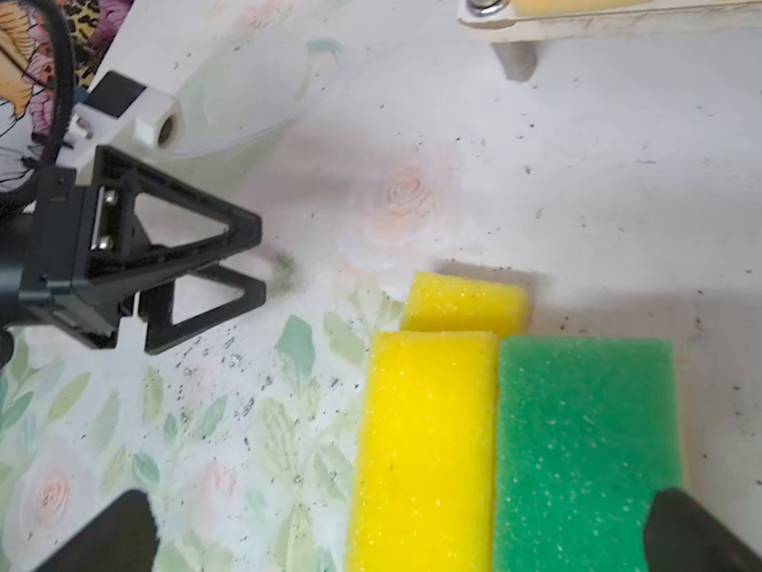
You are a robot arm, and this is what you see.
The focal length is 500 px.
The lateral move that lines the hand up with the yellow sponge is 0.01 m right.
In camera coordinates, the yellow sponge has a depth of 0.24 m.
